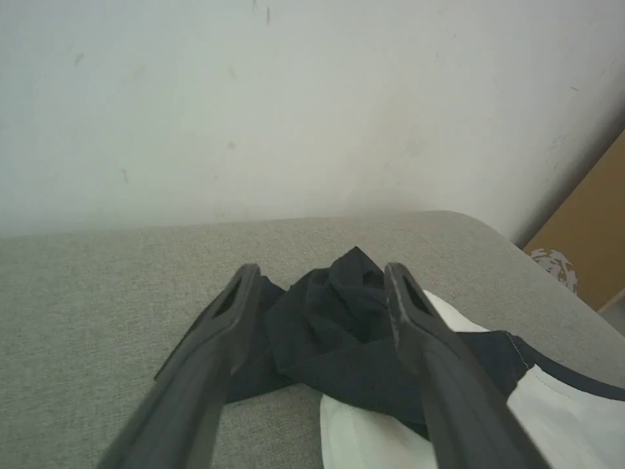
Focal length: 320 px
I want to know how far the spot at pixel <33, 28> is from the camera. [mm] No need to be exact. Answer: around 282 mm
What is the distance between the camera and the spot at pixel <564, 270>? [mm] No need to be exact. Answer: around 829 mm
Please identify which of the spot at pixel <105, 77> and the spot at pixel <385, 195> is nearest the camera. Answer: the spot at pixel <105, 77>
